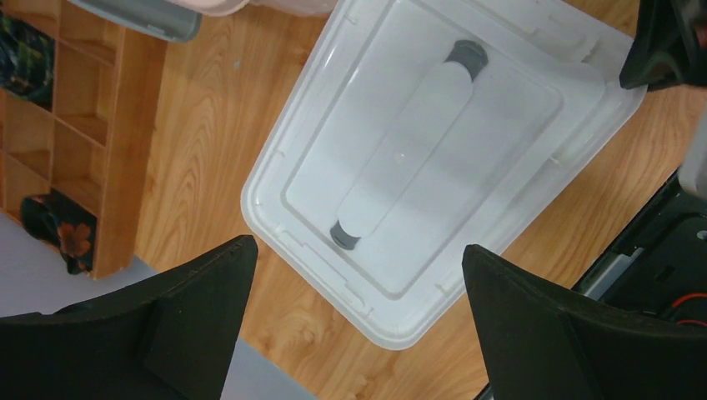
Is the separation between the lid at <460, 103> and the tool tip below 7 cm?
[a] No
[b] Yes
[a]
